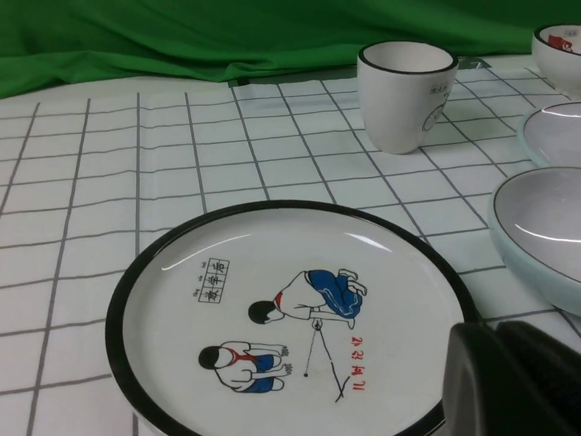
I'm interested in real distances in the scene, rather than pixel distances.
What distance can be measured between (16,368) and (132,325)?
0.204ft

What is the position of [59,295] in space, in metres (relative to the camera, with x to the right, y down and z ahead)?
(-0.138, 0.046, 0.324)

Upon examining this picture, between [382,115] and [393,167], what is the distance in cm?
4.3

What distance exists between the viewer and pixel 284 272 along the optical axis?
33.4cm

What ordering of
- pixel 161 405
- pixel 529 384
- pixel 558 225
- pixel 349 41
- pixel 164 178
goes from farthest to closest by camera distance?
pixel 349 41 → pixel 164 178 → pixel 558 225 → pixel 161 405 → pixel 529 384

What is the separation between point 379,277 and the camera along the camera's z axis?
0.33 m

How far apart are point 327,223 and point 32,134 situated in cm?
29.7

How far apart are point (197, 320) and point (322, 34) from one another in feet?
1.41

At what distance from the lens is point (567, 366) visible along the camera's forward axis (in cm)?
9.4

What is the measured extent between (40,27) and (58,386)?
430mm

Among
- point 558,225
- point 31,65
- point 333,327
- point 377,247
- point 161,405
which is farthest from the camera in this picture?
point 31,65

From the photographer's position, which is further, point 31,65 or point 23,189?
point 31,65

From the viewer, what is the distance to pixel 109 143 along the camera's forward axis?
18.90 inches

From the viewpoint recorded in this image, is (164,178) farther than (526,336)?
Yes

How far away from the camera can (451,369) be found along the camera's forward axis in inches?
4.49

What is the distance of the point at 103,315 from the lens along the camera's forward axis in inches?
12.24

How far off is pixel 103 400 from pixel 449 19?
55.0cm

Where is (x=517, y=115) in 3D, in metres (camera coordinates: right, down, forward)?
(0.222, -0.100, 0.542)

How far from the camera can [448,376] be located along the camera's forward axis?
0.12 metres

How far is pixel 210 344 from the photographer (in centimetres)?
28.6

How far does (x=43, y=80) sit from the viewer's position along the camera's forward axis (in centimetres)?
57.0

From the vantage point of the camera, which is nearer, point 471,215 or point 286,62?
point 471,215

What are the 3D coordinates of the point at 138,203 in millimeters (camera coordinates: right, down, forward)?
(-113, -11, 405)
